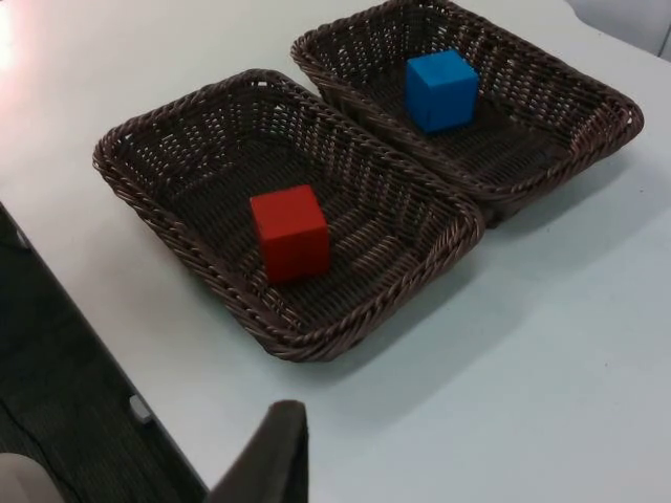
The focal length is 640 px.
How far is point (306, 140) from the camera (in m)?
0.581
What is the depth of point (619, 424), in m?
0.421
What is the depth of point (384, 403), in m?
0.432
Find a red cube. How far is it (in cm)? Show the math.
Location: (290, 232)
Edges: (283, 190), (303, 276)
Size in pixels = sqrt((303 - 283)^2 + (276 - 190)^2) = 88 px
Real size ≈ 6.8 cm
Distance = focal length * real size / size in pixels = 640 * 6.8 / 88 = 49.5 cm
